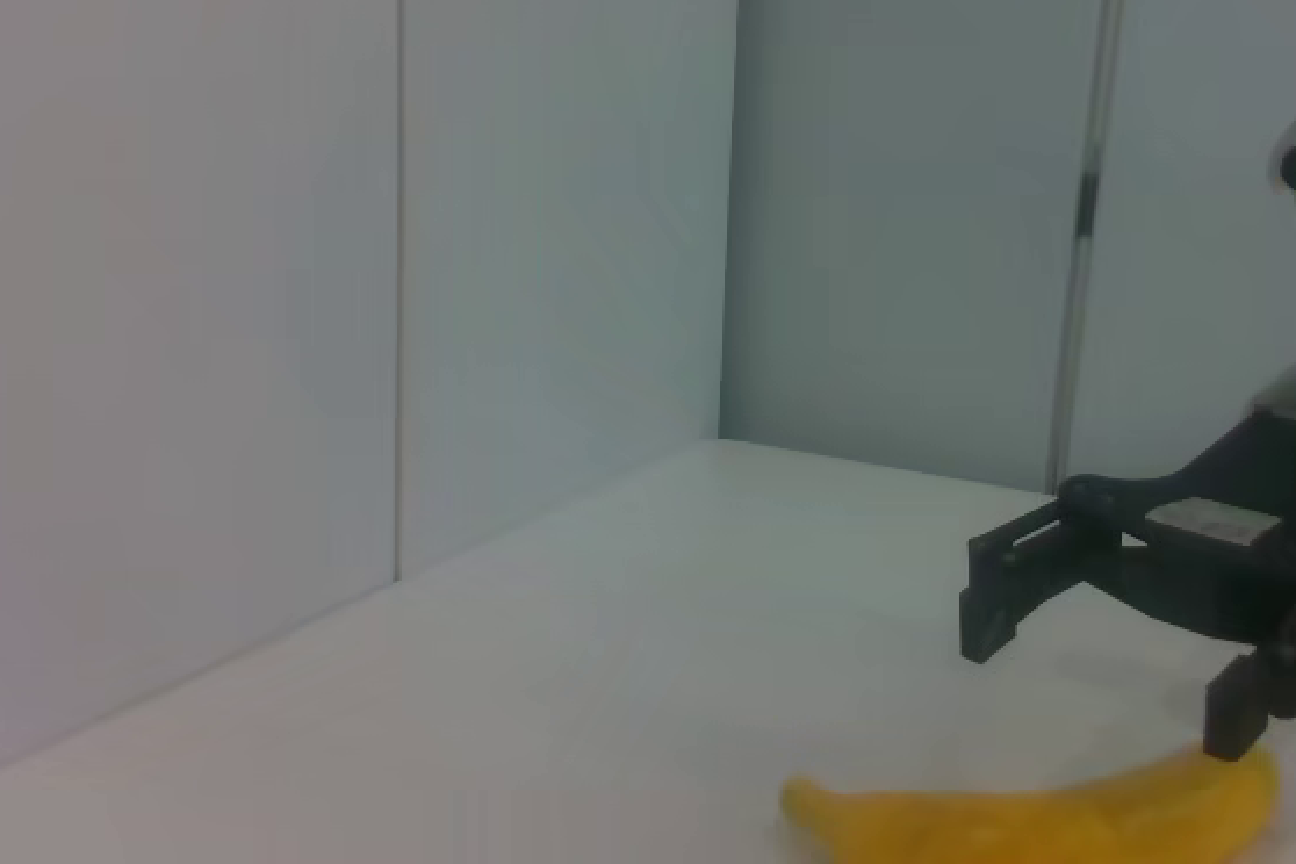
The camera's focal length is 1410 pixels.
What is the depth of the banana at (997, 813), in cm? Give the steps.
Real size ≈ 17.3 cm
Endpoints: (788, 821), (1274, 804)
Apparent size = √((1274 - 788)² + (821 - 804)²) = 486 px
Distance from the camera = focal length × real size / apparent size = 1410 × 17.3 / 486 = 50.2 cm
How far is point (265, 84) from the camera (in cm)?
59.3
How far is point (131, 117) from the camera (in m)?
0.54
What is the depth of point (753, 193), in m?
1.02
